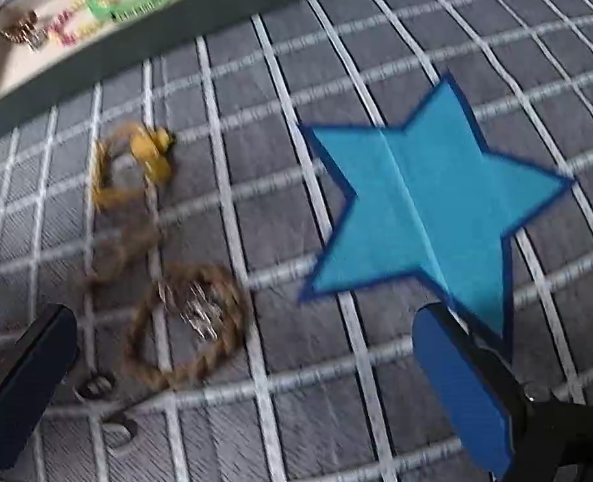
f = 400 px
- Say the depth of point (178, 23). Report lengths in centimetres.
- 21.6cm
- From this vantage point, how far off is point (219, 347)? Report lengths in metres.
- 0.150m
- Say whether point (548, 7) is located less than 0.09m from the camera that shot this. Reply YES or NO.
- NO
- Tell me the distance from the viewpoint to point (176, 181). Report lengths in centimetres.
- 19.1cm
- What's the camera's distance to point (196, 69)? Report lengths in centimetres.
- 22.1cm
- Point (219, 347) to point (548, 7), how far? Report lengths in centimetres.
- 27.9cm
